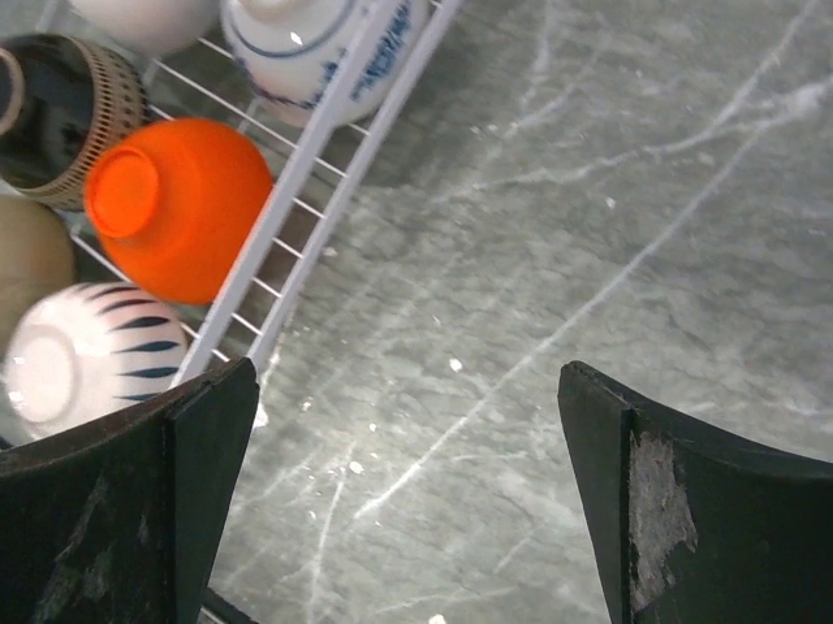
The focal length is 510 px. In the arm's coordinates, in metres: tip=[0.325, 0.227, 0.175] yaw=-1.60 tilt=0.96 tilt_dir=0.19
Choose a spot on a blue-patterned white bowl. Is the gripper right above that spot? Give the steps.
Blue-patterned white bowl: at (96, 350)
Spot straight below the gripper: (502, 348)
Error right in the image ≈ -0.208 m
Error up in the image ≈ -0.001 m
Image right, in the arm's axes = (cos(yaw), sin(yaw)) = (cos(-1.60), sin(-1.60)) = (-0.029, -1.000)
Image up, in the arm's axes = (-sin(yaw), cos(yaw)) = (1.000, -0.029)
Move = error right · image right + error up · image up = -0.208 · (-0.029, -1.000) + (-0.001) · (1.000, -0.029) = (0.005, 0.208) m
New position = tip + move = (0.325, 0.227) + (0.005, 0.208) = (0.330, 0.435) m
Length of the move = √(0.005² + 0.208²) = 0.208 m
Lined up (within 0.02 m)? 0.208 ≥ 0.02, so no
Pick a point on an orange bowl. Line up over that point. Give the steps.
Orange bowl: at (175, 198)
Spot straight below the gripper: (502, 348)
Error right in the image ≈ -0.152 m
Error up in the image ≈ 0.079 m
Image right, in the arm's axes = (cos(yaw), sin(yaw)) = (cos(-1.60), sin(-1.60)) = (-0.029, -1.000)
Image up, in the arm's axes = (-sin(yaw), cos(yaw)) = (1.000, -0.029)
Move = error right · image right + error up · image up = -0.152 · (-0.029, -1.000) + 0.079 · (1.000, -0.029) = (0.083, 0.150) m
New position = tip + move = (0.325, 0.227) + (0.083, 0.150) = (0.408, 0.377) m
Length of the move = √(0.083² + 0.150²) = 0.171 m
Lined up before the move (within 0.02 m)? 0.171 ≥ 0.02, so no
